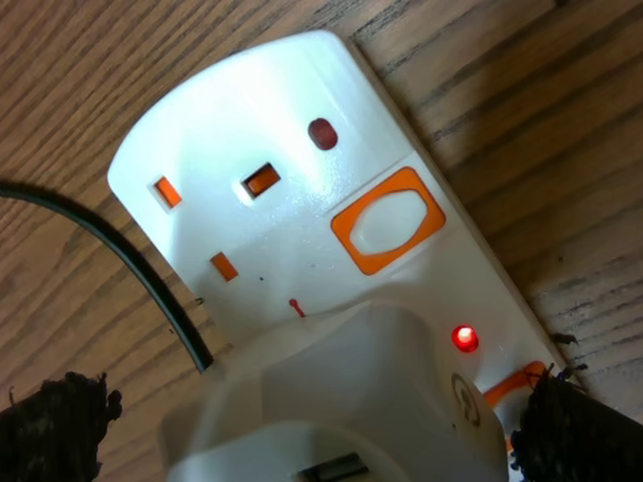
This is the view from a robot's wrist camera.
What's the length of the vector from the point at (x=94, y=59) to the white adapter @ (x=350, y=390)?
Approx. 0.116m.
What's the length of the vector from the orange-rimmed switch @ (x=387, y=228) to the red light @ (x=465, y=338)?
Approx. 0.030m.
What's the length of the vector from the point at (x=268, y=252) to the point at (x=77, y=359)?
Approx. 0.117m.
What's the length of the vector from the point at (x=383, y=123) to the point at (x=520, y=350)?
Approx. 0.059m.
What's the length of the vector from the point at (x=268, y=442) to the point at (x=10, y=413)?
Approx. 0.042m.
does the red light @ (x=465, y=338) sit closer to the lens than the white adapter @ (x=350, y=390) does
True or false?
False.
